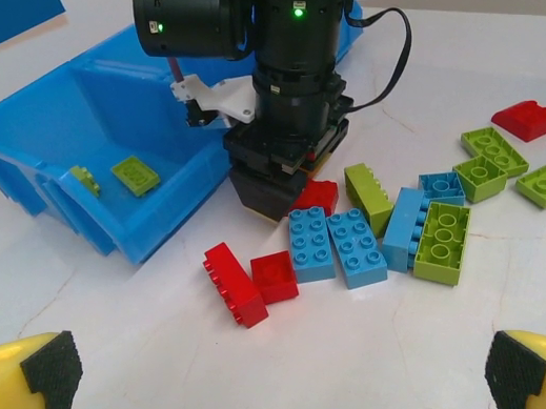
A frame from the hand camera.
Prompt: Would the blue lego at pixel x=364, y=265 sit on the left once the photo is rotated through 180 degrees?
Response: yes

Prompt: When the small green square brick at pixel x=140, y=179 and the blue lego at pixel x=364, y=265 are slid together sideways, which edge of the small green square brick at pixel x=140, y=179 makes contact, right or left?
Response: right

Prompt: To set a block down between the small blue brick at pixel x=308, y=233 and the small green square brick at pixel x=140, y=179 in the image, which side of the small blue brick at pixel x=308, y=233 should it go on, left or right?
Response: left

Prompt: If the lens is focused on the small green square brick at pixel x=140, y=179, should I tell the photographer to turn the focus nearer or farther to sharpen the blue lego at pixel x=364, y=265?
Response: nearer

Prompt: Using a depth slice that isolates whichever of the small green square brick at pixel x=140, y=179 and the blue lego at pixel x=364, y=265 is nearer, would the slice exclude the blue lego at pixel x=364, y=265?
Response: no

